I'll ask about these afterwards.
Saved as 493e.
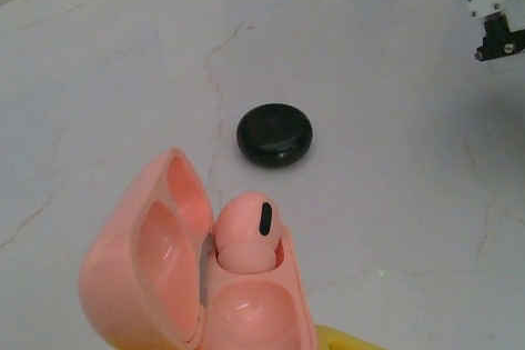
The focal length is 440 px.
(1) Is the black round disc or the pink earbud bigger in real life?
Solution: the black round disc
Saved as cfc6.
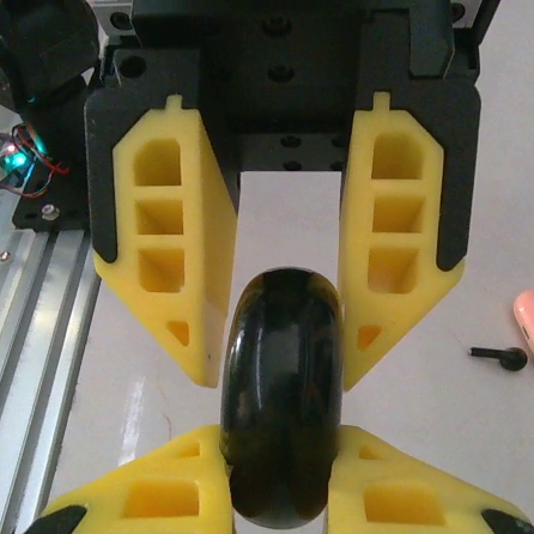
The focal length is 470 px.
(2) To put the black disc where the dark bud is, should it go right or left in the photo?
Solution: right
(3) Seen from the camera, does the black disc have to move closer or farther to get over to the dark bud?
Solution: farther
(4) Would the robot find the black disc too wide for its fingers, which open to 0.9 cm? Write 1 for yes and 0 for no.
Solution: 1
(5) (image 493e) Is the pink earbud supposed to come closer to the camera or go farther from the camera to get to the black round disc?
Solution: farther
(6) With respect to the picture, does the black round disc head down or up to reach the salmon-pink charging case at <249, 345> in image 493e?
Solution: down
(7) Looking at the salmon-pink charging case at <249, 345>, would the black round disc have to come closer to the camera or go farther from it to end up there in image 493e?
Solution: closer
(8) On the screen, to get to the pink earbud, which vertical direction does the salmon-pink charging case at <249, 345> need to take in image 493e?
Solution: up
